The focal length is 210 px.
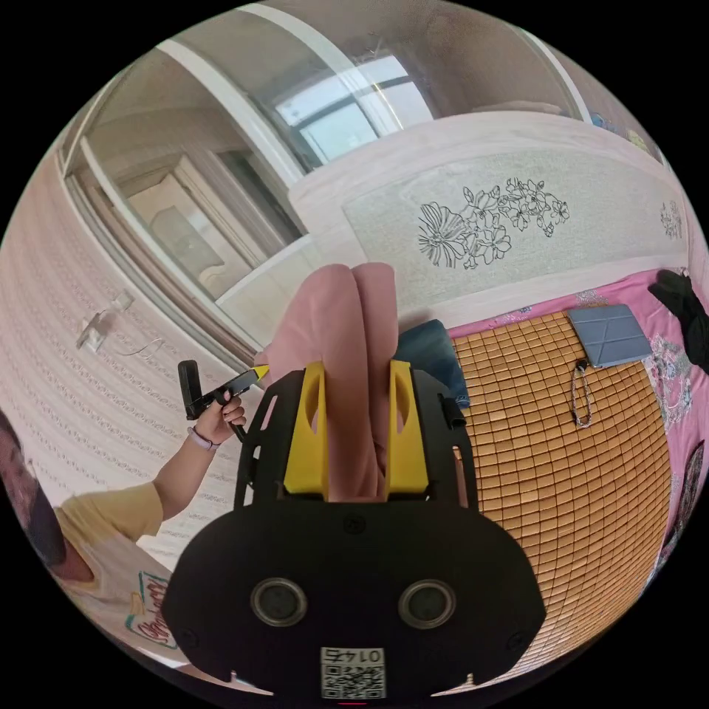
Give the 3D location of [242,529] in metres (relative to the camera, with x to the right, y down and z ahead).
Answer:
(-0.030, 0.046, 0.040)

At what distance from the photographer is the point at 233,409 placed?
13.63 inches

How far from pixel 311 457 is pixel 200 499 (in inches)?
40.11

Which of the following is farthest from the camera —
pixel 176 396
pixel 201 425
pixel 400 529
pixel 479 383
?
pixel 176 396

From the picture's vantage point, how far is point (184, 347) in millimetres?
866

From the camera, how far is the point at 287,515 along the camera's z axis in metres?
0.045

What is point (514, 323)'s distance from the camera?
0.486 meters

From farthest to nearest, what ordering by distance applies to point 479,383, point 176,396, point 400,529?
1. point 176,396
2. point 479,383
3. point 400,529

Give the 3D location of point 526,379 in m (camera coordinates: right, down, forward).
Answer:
(0.416, 0.046, 0.395)

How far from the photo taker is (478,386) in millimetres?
454

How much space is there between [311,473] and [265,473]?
0.016m

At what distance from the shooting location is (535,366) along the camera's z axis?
0.397 m

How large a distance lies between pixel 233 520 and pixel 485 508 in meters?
0.462

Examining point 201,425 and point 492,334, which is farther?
point 492,334

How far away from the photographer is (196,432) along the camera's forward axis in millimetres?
326

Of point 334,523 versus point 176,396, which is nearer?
point 334,523

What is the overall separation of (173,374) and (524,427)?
135.0 cm

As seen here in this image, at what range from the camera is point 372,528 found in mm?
43

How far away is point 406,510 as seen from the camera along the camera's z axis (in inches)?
1.82

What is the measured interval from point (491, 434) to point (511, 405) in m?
0.085

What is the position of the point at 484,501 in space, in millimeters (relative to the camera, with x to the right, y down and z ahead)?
(260, 282, 306)

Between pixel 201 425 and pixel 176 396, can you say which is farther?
pixel 176 396
